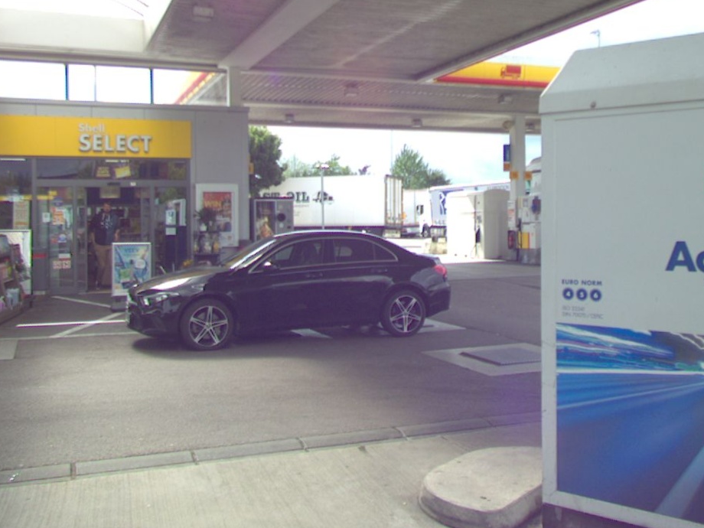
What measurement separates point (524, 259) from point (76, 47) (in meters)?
15.1

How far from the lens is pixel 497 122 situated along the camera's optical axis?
28.3 m

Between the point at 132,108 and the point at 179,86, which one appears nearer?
the point at 132,108

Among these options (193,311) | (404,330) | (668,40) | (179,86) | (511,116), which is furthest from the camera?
(511,116)

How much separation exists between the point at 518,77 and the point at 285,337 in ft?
40.8

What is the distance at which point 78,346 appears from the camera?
1016cm

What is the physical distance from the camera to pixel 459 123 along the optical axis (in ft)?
93.4

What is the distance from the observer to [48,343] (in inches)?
408

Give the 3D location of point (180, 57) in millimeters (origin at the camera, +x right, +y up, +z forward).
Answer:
(-3711, 4359, 16331)

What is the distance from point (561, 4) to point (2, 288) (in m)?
11.2

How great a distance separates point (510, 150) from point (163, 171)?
12.0 meters

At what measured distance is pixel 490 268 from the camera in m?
23.6

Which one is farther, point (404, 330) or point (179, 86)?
point (179, 86)

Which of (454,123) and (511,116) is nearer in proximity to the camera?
(511,116)

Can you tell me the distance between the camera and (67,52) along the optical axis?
15811 millimetres

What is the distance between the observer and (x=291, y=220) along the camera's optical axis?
58.0 feet

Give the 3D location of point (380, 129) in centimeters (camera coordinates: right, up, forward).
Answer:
(114, 509, 2942)

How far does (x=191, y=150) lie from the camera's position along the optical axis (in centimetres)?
1682

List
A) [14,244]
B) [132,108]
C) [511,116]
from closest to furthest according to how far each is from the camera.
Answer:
[14,244]
[132,108]
[511,116]

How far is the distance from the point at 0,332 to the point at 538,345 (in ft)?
25.3

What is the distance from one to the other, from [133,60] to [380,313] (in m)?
9.48

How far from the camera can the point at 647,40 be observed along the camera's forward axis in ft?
11.2

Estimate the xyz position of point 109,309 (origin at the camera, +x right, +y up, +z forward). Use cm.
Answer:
(-445, -80, 1407)
